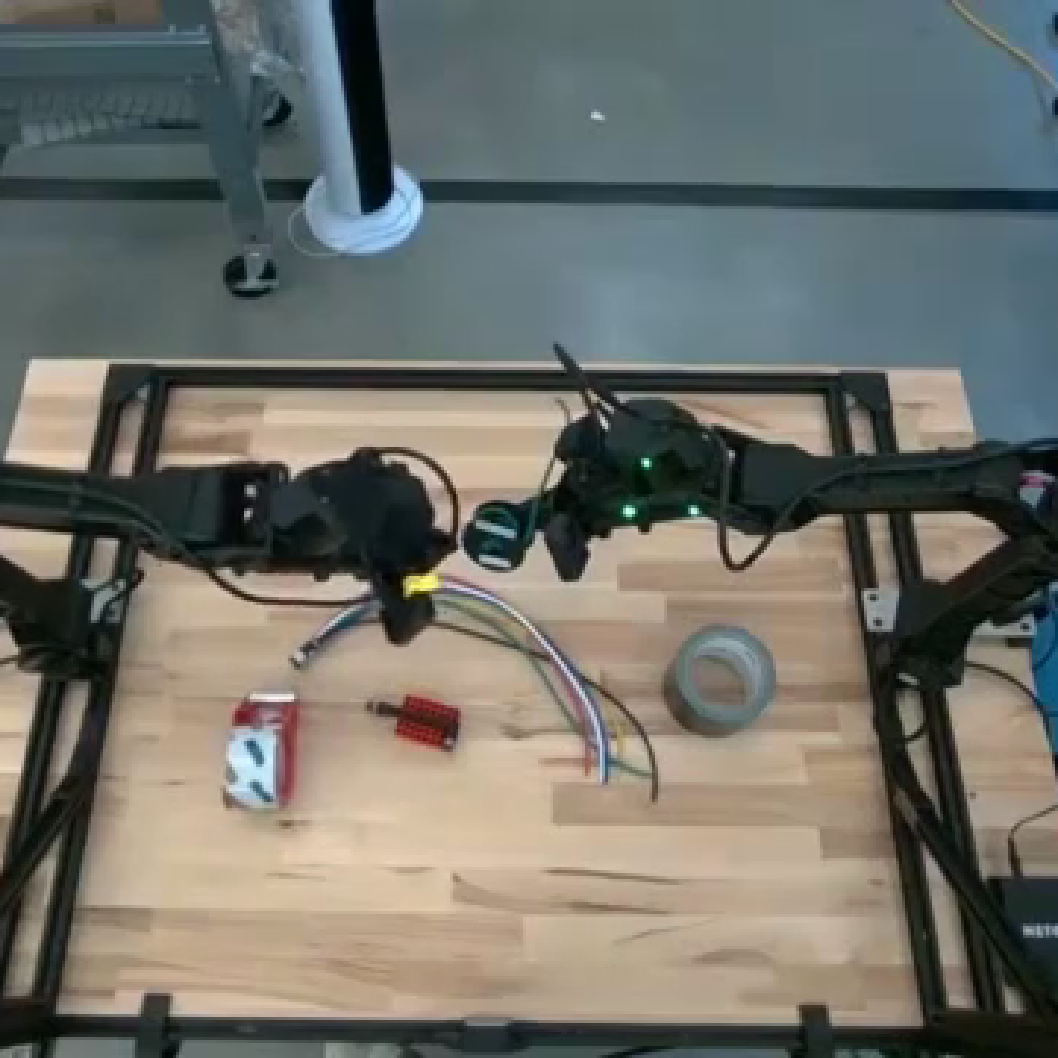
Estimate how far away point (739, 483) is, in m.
0.806
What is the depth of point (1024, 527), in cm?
69.3
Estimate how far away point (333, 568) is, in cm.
79.2
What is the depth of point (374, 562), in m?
0.812
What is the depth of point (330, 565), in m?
0.786
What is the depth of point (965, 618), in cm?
87.0
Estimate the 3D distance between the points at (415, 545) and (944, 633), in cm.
51.3
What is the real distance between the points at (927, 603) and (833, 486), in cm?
23.8
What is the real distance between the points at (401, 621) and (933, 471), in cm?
43.9
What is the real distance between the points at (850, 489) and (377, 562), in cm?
39.7
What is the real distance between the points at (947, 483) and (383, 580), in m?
0.462
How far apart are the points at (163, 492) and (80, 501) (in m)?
0.058
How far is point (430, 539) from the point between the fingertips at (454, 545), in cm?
2.9
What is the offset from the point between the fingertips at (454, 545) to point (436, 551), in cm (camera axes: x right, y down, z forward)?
-1.5, 0.5, -3.7
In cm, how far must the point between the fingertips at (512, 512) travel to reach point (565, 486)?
6.6
